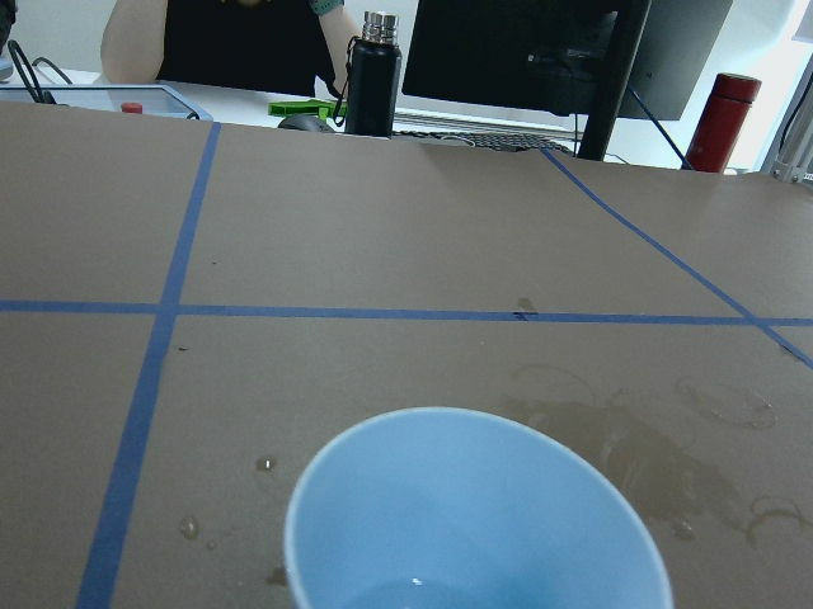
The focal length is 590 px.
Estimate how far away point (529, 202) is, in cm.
58.3
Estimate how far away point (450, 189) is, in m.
0.579
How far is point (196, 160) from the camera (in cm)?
53.8
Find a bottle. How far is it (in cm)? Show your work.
Location: (374, 75)
Edge pixels: (347, 73), (399, 75)
Size in pixels = sqrt((399 - 347)**2 + (75 - 73)**2) = 52 px
True size ~ 7.4 cm
Depth = focal length * true size / size in pixels = 590 * 7.4 / 52 = 84.0 cm
